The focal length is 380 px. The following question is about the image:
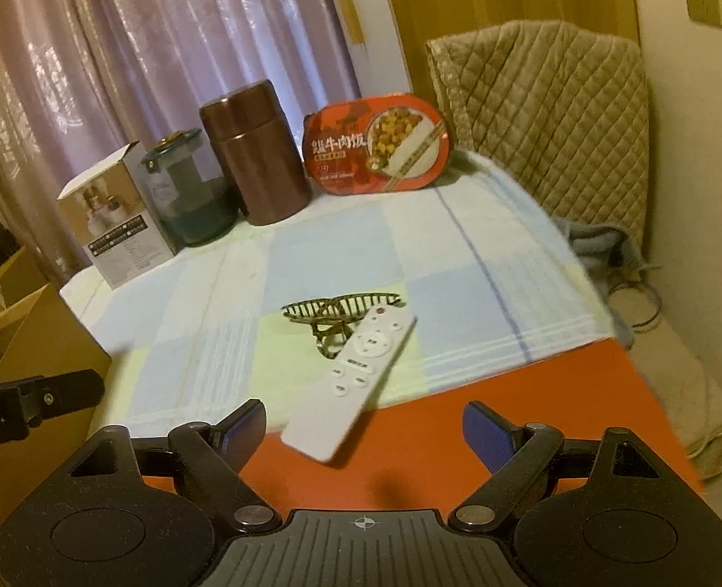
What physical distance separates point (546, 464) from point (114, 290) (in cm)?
64.1

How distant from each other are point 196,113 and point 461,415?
1.420 meters

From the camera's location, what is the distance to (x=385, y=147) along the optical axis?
467mm

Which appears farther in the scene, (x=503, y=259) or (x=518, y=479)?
(x=503, y=259)

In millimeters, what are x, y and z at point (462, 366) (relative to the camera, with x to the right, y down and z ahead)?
(75, 53, 267)

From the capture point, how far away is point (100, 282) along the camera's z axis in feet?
1.855

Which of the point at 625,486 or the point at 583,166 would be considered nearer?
the point at 625,486

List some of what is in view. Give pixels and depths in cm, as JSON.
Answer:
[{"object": "white remote control", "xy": [352, 379], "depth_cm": 26.5}, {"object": "checked cloth", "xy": [314, 268], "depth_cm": 41.0}, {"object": "quilted chair", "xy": [557, 116], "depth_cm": 50.7}]

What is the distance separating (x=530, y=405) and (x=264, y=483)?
0.191 m

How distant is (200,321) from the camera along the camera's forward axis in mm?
397

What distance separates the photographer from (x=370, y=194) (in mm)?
508

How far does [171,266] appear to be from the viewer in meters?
0.519

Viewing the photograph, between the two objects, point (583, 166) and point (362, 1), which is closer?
point (583, 166)

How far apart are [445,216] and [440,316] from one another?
0.511ft

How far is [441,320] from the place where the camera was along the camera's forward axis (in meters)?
0.306

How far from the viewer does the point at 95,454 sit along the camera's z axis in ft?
0.220

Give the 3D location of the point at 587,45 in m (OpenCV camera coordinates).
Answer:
(0.365, -0.413, 0.435)

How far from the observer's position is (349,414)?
9.55 inches
